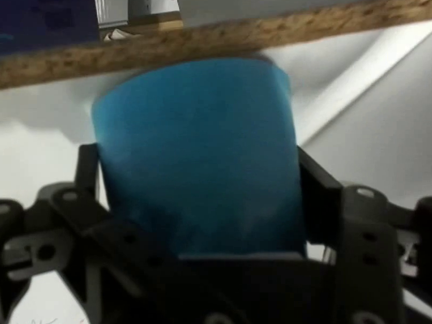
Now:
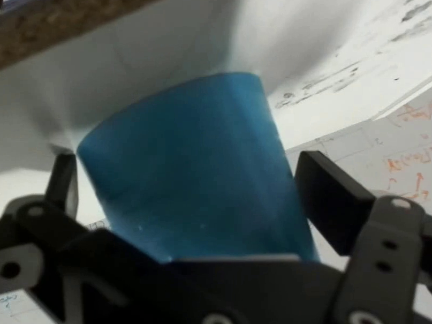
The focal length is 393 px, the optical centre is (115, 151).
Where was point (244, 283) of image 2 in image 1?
on the gripper
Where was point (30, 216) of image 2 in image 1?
on the gripper
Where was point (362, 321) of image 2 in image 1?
on the gripper
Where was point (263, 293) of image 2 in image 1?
on the gripper
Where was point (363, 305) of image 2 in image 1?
on the gripper
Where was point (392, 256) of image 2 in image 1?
on the gripper
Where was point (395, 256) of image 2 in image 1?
on the gripper
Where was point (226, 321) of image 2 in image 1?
on the gripper
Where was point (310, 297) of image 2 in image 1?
on the gripper
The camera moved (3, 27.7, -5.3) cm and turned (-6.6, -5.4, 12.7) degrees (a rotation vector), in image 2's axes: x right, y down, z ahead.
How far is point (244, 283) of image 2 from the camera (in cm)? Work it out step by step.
Match in image 1: it moves with the camera, so can't triangulate
Estimated depth ≈ 8.7 cm
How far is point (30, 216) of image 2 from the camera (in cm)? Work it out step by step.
Match in image 1: it moves with the camera, so can't triangulate
Estimated depth ≈ 11.1 cm
